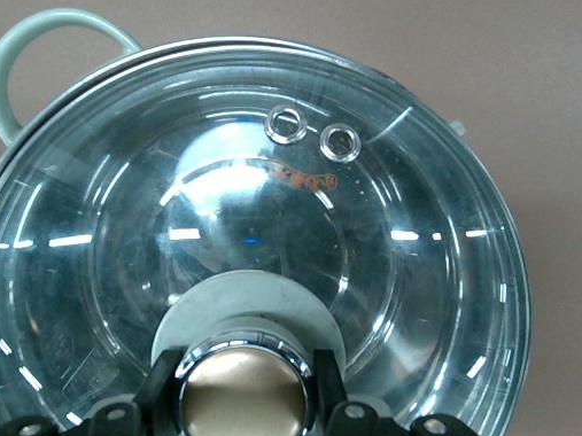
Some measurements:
[INFO] depth at point (x=209, y=256): 20.6 centimeters
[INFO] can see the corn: no
[INFO] pixel of the pale loop handle: (x=2, y=61)
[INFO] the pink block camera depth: not in view
